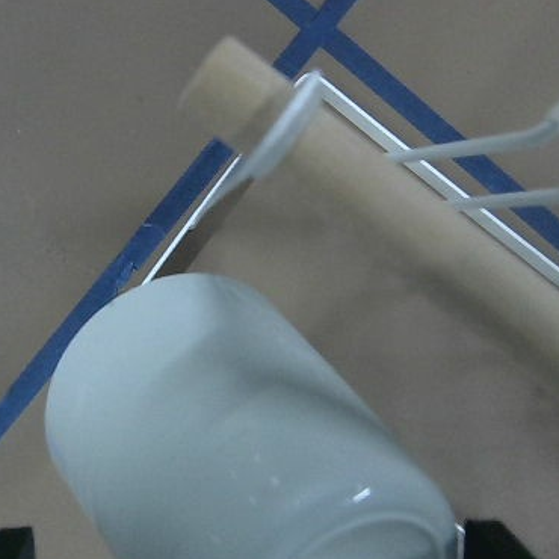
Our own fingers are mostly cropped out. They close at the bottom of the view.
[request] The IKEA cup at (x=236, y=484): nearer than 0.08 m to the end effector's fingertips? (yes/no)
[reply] Yes
